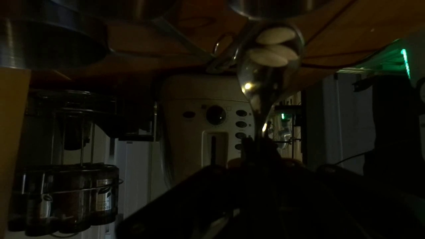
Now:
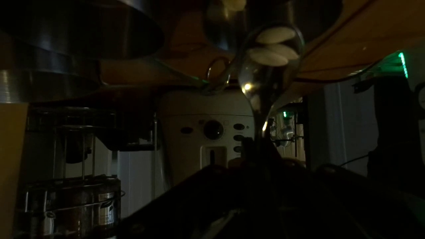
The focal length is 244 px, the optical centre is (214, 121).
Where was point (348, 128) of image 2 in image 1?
[346, 132]
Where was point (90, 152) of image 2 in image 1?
[88, 141]
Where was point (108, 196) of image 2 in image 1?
[106, 182]
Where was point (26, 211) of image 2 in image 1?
[22, 193]
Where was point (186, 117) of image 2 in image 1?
[189, 101]
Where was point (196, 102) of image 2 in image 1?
[199, 86]
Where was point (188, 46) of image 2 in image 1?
[196, 20]
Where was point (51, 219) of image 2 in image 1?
[48, 202]
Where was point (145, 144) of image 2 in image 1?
[144, 134]
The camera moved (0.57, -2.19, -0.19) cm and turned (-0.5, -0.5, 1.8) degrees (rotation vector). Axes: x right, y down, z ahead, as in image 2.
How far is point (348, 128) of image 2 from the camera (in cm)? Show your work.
In image 1: (346, 132)
Lens distortion: small
With the camera's turn undone = (346, 132) rotated by (0.5, 0.5, -1.8) degrees = (349, 126)
Shift in y = 126 - 128 = -2 px, too small to triangulate
Depth by eye ≈ 204.2 cm
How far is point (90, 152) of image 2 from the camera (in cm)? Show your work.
In image 1: (88, 141)
Lens distortion: small
With the camera's turn undone = (88, 141) rotated by (0.5, 0.5, -1.8) degrees = (91, 143)
Shift in y = 143 - 152 = -9 px, too small to triangulate
Depth by eye ≈ 53.4 cm
